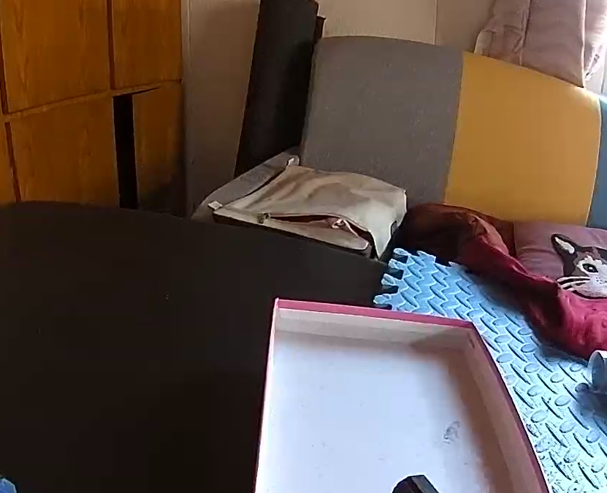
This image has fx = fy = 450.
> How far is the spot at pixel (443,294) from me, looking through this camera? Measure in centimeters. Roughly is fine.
Around 50 cm.
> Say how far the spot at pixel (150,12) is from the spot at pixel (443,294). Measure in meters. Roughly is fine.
~1.20 m
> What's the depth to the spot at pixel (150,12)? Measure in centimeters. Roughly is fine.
120 cm.
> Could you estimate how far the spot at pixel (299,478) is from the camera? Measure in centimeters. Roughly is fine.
It's roughly 25 cm from the lens.
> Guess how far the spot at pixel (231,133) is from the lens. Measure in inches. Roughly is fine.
The spot at pixel (231,133) sits about 59 in away.
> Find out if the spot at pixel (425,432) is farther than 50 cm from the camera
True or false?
False
